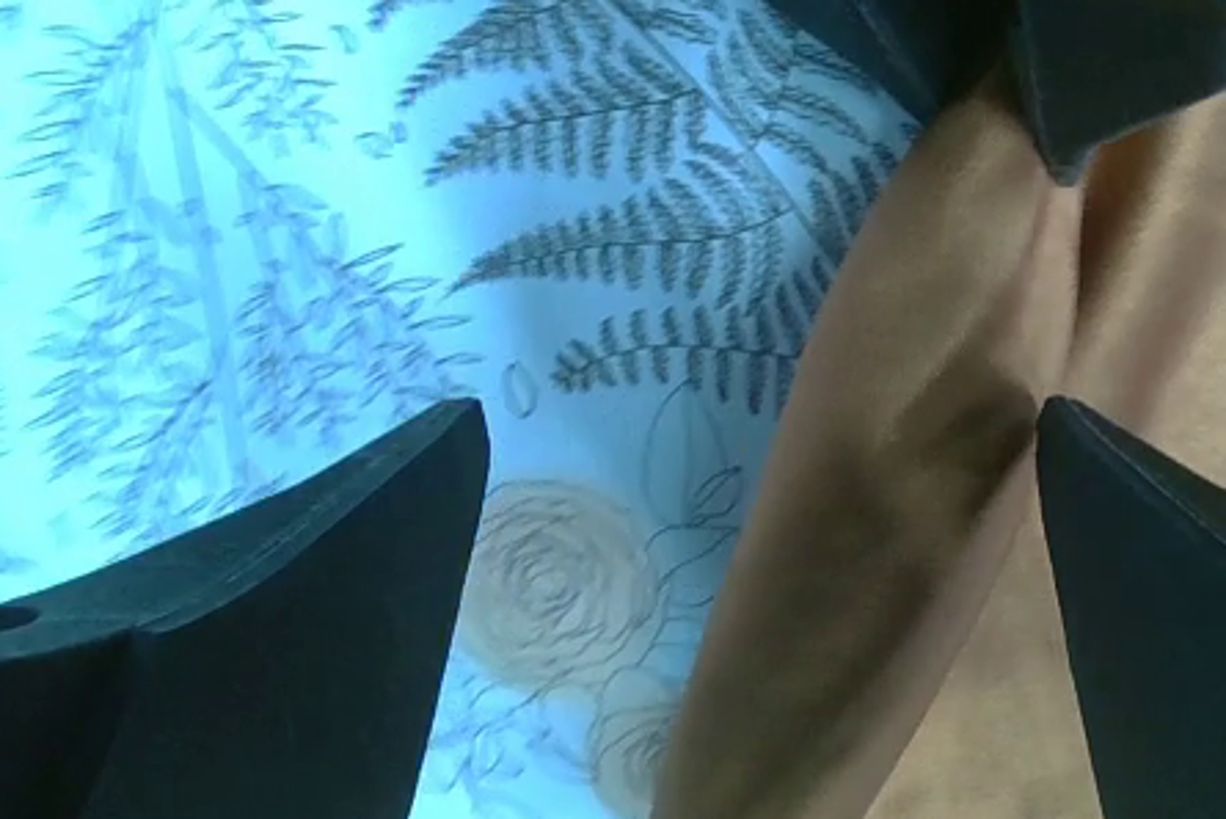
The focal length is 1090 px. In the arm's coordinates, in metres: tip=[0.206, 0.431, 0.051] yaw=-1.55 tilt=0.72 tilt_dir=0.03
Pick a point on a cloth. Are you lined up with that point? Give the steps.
Cloth: at (312, 117)
Going straight down, the gripper lands at: (763, 372)
Error right in the image ≈ -0.072 m
Error up in the image ≈ 0.042 m
Image right, in the arm's axes = (cos(yaw), sin(yaw)) = (cos(-1.55), sin(-1.55)) = (0.021, -1.000)
Image up, in the arm's axes = (-sin(yaw), cos(yaw)) = (1.000, 0.021)
Move = error right × image right + error up × image up = -0.072 × (0.021, -1.000) + 0.042 × (1.000, 0.021) = (0.040, 0.073) m
New position = tip + move = (0.206, 0.431) + (0.040, 0.073) = (0.246, 0.504) m
Distance to move = √(0.040² + 0.073²) = 0.083 m
Lined up (within 0.02 m)? 0.083 ≥ 0.02, so no
